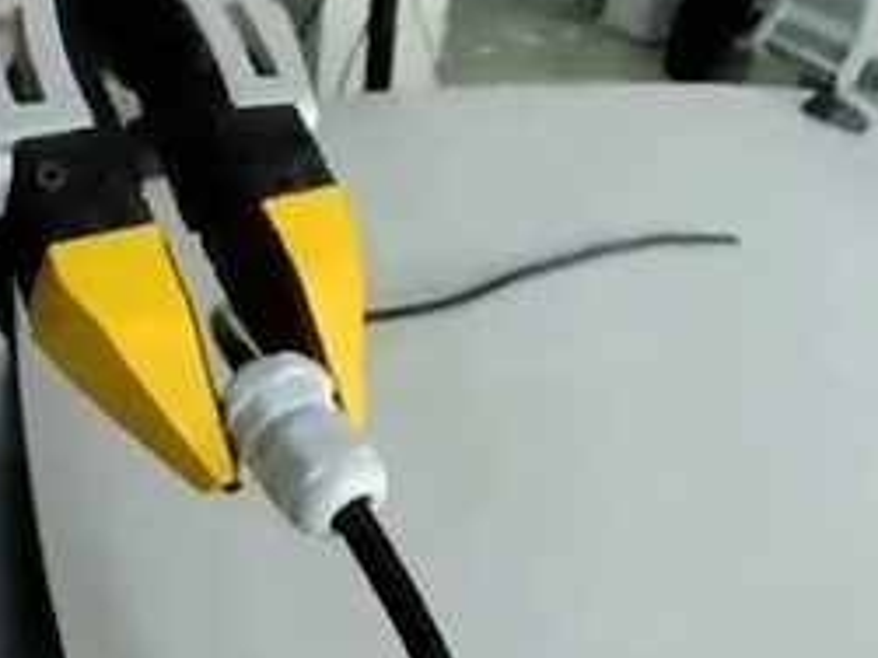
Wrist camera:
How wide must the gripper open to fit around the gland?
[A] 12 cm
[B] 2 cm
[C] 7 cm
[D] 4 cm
[B] 2 cm
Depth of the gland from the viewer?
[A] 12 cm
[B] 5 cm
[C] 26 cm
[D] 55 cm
[A] 12 cm
